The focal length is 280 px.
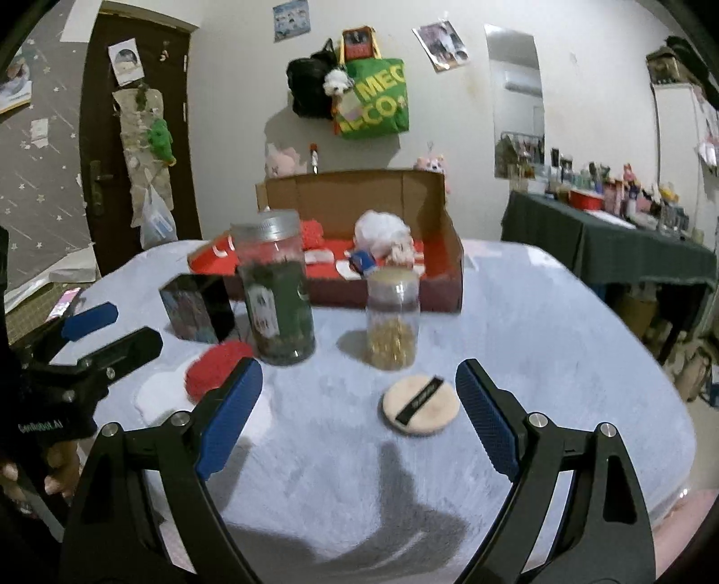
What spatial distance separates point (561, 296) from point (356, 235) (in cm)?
33.0

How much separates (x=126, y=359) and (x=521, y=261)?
1.697 ft

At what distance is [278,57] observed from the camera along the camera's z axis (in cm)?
106.2

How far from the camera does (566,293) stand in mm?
312

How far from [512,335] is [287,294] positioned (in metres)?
0.219

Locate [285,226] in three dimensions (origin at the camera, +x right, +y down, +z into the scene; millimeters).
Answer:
(-52, -44, 194)

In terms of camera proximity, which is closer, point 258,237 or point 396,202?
point 258,237

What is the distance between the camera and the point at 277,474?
13.7 cm

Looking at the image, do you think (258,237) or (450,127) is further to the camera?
(450,127)

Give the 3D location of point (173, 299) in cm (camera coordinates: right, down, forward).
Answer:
(-19.1, 1.3, 24.3)

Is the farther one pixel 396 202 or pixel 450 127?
pixel 450 127

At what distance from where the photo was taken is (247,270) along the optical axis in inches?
7.84

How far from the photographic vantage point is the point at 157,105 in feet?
3.167

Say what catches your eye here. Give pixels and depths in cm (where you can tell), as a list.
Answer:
- white pouf [382,229]: 42.7 cm
- red floor [443,265]
- round beige powder puff [421,404]: 17.0 cm

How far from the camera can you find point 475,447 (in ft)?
0.475

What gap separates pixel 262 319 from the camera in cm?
21.1

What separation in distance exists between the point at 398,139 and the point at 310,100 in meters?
0.459

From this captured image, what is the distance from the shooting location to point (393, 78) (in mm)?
921
